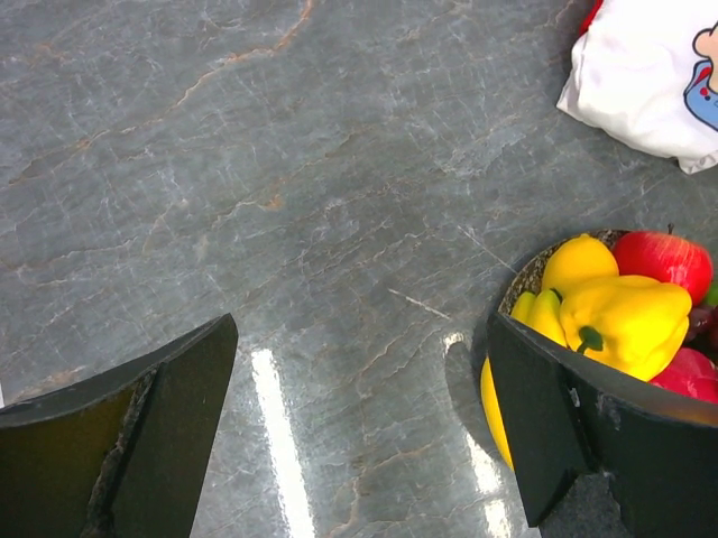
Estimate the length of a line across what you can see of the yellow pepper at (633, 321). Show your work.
True size ≈ 9.0 cm
Edge pixels: (565, 295), (682, 341)
Size in the image = √((682 - 565)² + (341 - 295)²) = 126 px
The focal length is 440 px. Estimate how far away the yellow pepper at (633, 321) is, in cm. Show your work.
Distance = focal length · true size / size in the image = 440 · 9.0 / 126 = 31.4 cm
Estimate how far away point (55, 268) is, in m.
0.386
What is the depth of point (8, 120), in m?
0.394
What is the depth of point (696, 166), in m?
0.445
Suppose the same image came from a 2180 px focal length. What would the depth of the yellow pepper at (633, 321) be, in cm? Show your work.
Distance = focal length · true size / size in the image = 2180 · 9.0 / 126 = 155.7 cm
